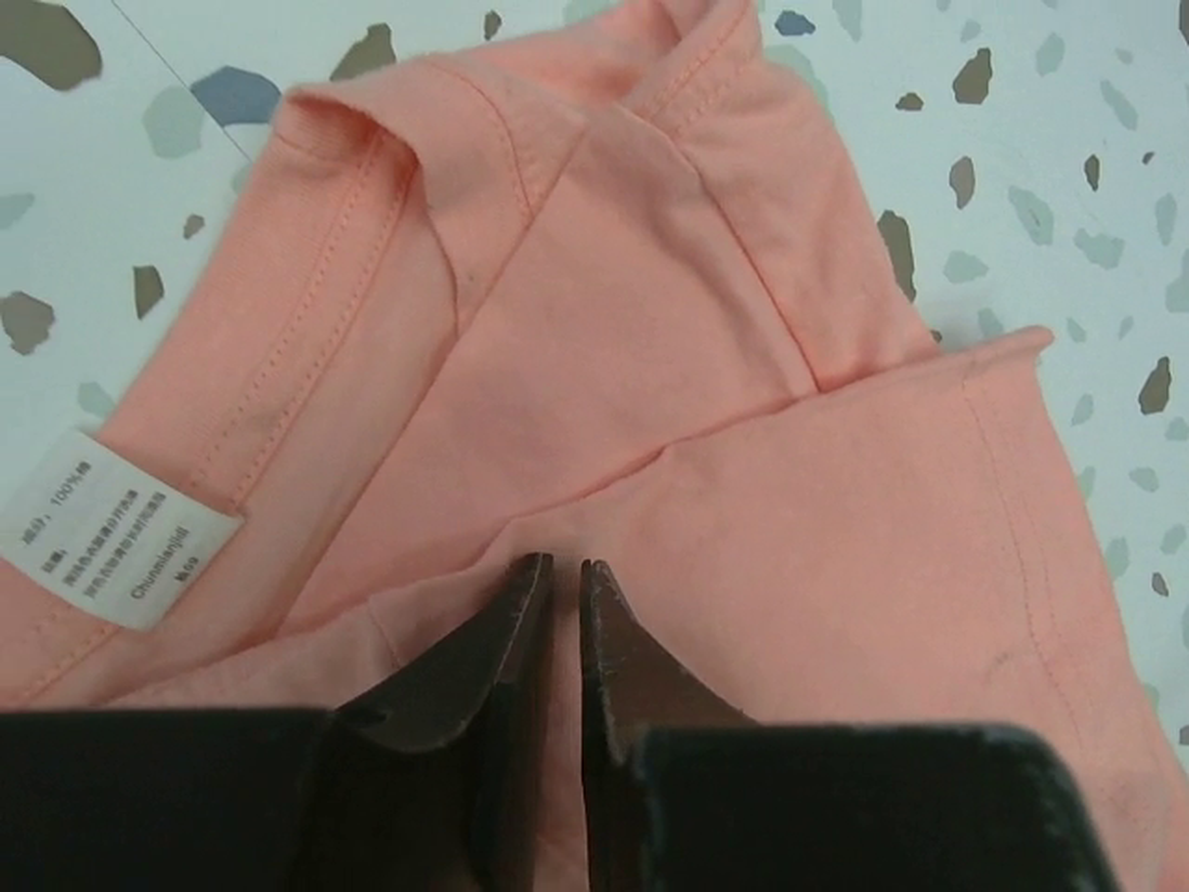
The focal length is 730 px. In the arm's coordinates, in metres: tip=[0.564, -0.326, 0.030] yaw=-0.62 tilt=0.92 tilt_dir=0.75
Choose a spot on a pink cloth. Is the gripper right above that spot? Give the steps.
Pink cloth: at (550, 292)
Going straight down, the gripper lands at: (559, 568)
Offset right in the picture ≈ -0.002 m
Offset up in the picture ≈ 0.058 m
Picture right, in the arm's axes = (cos(yaw), sin(yaw)) = (cos(-0.62), sin(-0.62)) = (0.814, -0.581)
Picture up, in the arm's axes = (-sin(yaw), cos(yaw)) = (0.581, 0.814)
Move = offset right * picture right + offset up * picture up = -0.002 * (0.814, -0.581) + 0.058 * (0.581, 0.814) = (0.032, 0.048) m
Goal = tip + move = (0.564, -0.326) + (0.032, 0.048) = (0.596, -0.278) m
Distance to move = sqrt(0.032^2 + 0.048^2) = 0.058 m
Lined up (within 0.02 m)? 0.058 >= 0.02, so no
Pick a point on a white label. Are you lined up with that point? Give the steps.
White label: at (93, 528)
Going straight down, the gripper lands at: (559, 568)
Offset right in the picture ≈ -0.088 m
Offset up in the picture ≈ 0.010 m
Picture right, in the arm's axes = (cos(yaw), sin(yaw)) = (cos(-0.62), sin(-0.62)) = (0.814, -0.581)
Picture up, in the arm's axes = (-sin(yaw), cos(yaw)) = (0.581, 0.814)
Move = offset right * picture right + offset up * picture up = -0.088 * (0.814, -0.581) + 0.010 * (0.581, 0.814) = (-0.066, 0.059) m
Goal = tip + move = (0.564, -0.326) + (-0.066, 0.059) = (0.498, -0.267) m
Distance to move = sqrt((-0.066)^2 + 0.059^2) = 0.089 m
Lined up (within 0.02 m)? 0.089 >= 0.02, so no
